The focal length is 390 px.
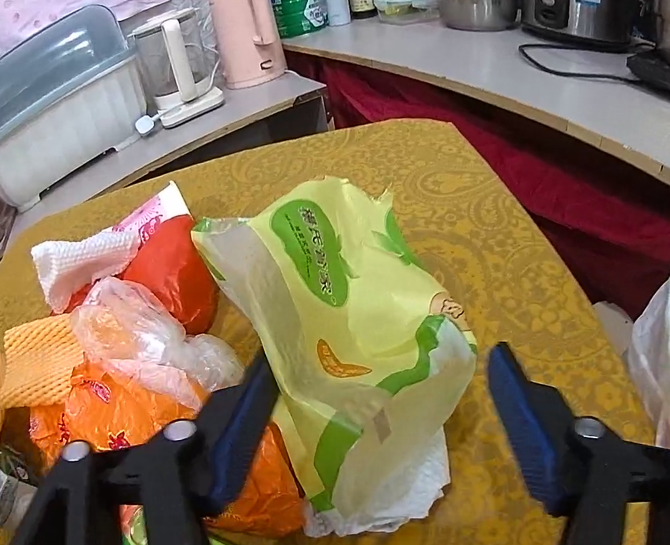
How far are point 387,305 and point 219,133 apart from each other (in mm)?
585

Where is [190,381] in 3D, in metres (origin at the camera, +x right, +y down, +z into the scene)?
(-0.068, 0.050, 0.165)

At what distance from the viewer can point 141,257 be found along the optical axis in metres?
0.250

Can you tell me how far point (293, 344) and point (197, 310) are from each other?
6.09 inches

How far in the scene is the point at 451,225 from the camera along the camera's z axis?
0.996ft

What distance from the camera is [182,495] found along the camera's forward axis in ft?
0.193

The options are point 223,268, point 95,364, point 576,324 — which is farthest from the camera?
point 576,324

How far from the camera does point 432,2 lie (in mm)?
695

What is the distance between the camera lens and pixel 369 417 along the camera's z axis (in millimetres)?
97

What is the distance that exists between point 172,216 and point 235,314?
89mm

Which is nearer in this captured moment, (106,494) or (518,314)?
(106,494)

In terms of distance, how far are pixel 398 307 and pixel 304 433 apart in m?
0.072

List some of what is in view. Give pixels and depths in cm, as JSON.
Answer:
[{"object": "pink kettle", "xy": [249, 32], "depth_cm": 68.5}, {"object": "yellow-green plastic wrapper", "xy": [357, 317], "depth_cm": 14.9}]

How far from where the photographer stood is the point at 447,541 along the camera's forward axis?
0.151m

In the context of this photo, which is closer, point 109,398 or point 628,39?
point 109,398

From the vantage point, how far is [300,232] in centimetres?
14.4

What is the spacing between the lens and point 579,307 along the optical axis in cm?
22.5

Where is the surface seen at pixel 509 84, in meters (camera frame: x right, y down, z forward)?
(0.219, -0.243, 0.418)
